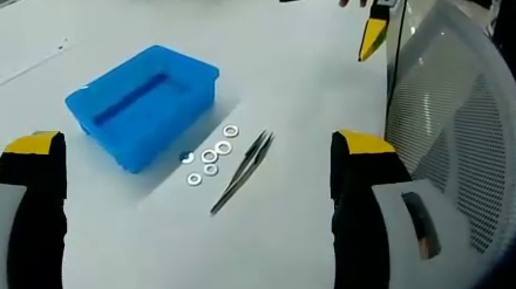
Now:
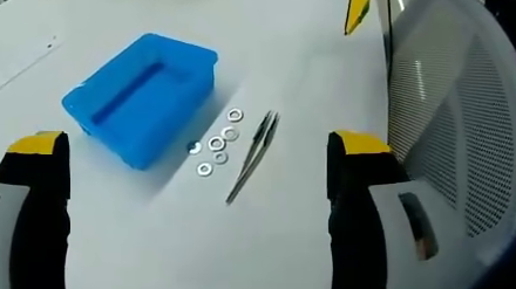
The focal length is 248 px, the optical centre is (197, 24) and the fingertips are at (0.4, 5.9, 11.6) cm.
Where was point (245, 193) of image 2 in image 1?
[232, 205]
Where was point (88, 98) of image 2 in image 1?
[91, 100]
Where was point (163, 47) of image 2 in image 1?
[168, 59]
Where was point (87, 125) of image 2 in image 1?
[88, 125]
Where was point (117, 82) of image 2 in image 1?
[121, 88]
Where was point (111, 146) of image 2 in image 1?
[108, 148]
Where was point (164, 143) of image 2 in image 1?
[159, 150]
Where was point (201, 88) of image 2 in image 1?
[200, 101]
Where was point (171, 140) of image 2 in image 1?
[166, 149]
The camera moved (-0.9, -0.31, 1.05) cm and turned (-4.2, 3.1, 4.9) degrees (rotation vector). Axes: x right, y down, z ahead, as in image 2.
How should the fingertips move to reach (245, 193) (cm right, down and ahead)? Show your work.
Match in image 1: (232, 205)
Lens distortion: too large to triangulate
Estimated depth ≈ 19.2 cm
Right of the camera ≈ 4.5 cm
Down from the camera ≈ 16.0 cm
From the fingertips = (right, down, depth) − fingertips = (4.5, 16.0, 19.2) − (0.4, 5.9, 11.6) = (4.1, 10.1, 7.6) cm
Between the fingers? no
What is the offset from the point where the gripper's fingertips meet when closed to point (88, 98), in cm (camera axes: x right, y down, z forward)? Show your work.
Match in image 1: (91, 100)
Lens distortion: too large to triangulate
Estimated depth ≈ 27.9 cm
Right of the camera ≈ -13.7 cm
Down from the camera ≈ 9.3 cm
From the fingertips = (right, down, depth) − fingertips = (-13.7, 9.3, 27.9) − (0.4, 5.9, 11.6) = (-14.1, 3.4, 16.3) cm
Between the fingers? no
